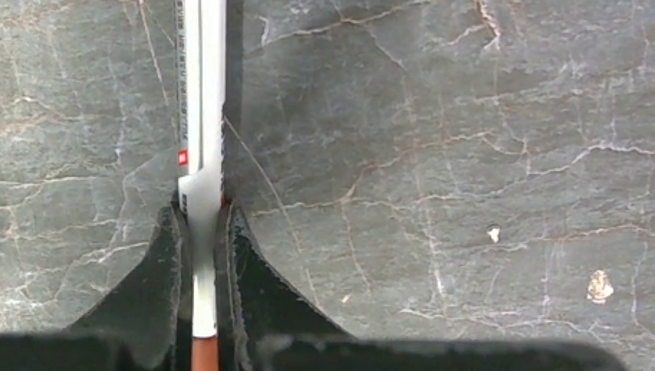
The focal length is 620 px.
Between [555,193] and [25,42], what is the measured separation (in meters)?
0.127

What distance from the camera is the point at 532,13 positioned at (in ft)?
0.449

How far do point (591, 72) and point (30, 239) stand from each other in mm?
137

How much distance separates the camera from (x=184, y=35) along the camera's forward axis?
0.122m

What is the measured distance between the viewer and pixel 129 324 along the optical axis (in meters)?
0.075

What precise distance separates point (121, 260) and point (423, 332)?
83mm

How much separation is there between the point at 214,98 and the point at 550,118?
76mm

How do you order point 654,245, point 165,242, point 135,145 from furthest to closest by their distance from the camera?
point 654,245
point 135,145
point 165,242

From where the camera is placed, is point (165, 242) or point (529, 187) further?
point (529, 187)

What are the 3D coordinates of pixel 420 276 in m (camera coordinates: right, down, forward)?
(0.023, 0.023, 0.167)

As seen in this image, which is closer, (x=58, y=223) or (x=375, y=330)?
(x=58, y=223)

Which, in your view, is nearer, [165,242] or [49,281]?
[165,242]

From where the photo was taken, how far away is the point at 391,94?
142 mm

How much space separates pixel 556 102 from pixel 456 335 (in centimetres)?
6.8

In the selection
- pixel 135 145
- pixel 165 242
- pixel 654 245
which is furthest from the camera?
pixel 654 245

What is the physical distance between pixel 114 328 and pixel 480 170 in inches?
4.06

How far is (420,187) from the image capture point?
0.505 feet

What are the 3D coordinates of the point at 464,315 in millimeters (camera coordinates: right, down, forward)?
(35, 34, 175)

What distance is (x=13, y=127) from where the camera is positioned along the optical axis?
133 mm

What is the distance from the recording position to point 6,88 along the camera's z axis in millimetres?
129

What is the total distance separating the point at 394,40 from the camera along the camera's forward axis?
5.34 inches

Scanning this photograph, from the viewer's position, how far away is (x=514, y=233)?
0.538 feet

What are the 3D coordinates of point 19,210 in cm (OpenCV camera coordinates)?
(-7.6, 0.7, 14.4)
